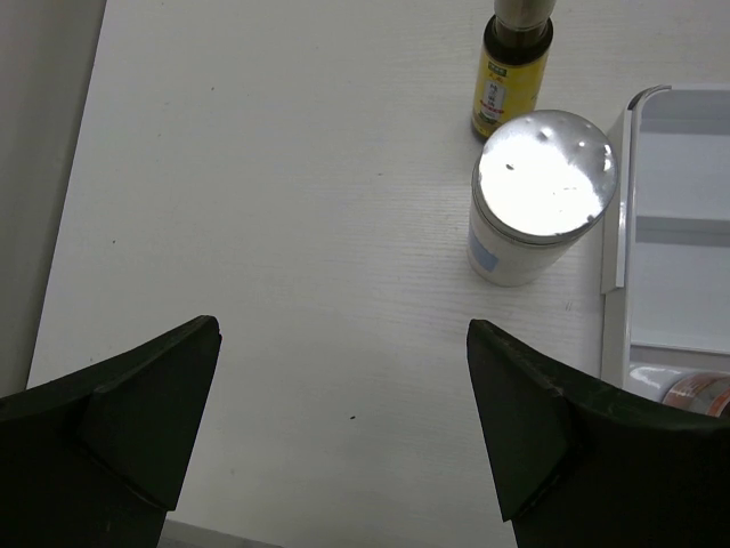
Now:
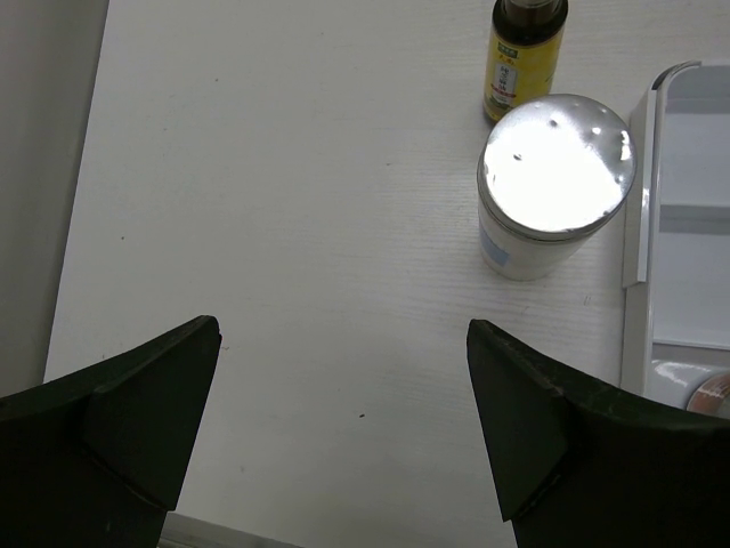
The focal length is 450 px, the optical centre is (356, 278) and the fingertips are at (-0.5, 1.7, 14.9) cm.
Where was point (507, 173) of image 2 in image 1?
[499, 181]
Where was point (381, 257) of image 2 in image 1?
[373, 263]
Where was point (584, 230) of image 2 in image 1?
[571, 234]
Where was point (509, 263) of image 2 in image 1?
[497, 268]
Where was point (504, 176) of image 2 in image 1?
[497, 184]
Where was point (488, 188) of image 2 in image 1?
[483, 195]
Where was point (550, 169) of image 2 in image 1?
[539, 178]
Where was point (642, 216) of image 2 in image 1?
[620, 226]
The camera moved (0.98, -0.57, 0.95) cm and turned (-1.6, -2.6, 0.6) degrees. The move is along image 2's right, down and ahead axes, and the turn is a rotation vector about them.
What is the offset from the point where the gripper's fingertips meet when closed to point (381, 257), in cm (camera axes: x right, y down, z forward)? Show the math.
Same point in image 1: (373, 263)
Lens distortion: small
Without the rotation = (373, 263) rotated by (1.6, 2.6, -0.6) degrees = (393, 250)
Shift in x = 393 − 381 = 12 px
Pixels from centre = 393 − 356 = 37 px
Depth = (focal length × move right − pixels from centre × move ahead) ÷ shift = (450 × 0.98 − 37 × 0.95) ÷ 12 = (441 − 35.15) ÷ 12 = 405.85 ÷ 12 = 33.8 cm
Right of the camera = (x − centre x) × depth ÷ focal length = (381 − 356) × 33.8 ÷ 450 = 1.9 cm
Down from the camera = (y − centre y) × depth ÷ focal length = (257 − 278) × 33.8 ÷ 450 = -1.6 cm
Offset = (right, down, depth) − fingertips = (1.9, -1.6, 33.8) − (-0.5, 1.7, 14.9) = (2.4, -3.3, 18.9) cm
Between the fingers? no
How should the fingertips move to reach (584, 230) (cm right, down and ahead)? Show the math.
Same point in image 1: (571, 234)
Lens distortion: small
Without the rotation = (571, 234) rotated by (1.6, 2.6, -0.6) degrees = (597, 218)
Shift in x = 597 − 584 = 13 px
Pixels from centre = 597 − 356 = 241 px
Depth = (focal length × move right − pixels from centre × move ahead) ÷ shift = (450 × 0.98 − 241 × 0.95) ÷ 13 = (441 − 228.95) ÷ 13 = 212.05 ÷ 13 = 16.3 cm
Right of the camera ≈ 8.4 cm
Down from the camera ≈ -1.8 cm
Offset = (right, down, depth) − fingertips = (8.4, -1.8, 16.3) − (-0.5, 1.7, 14.9) = (8.9, -3.5, 1.4) cm
Between the fingers? no
